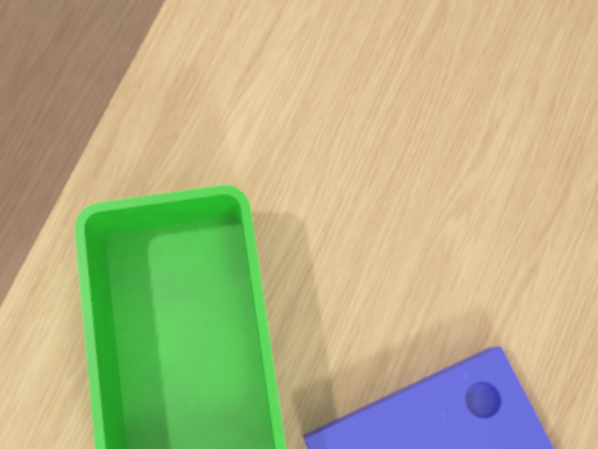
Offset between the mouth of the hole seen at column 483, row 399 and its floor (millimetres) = 16
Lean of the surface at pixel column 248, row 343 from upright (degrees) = 90
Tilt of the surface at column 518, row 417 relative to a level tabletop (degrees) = 0
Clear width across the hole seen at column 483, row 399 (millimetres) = 28
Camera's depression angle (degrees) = 77
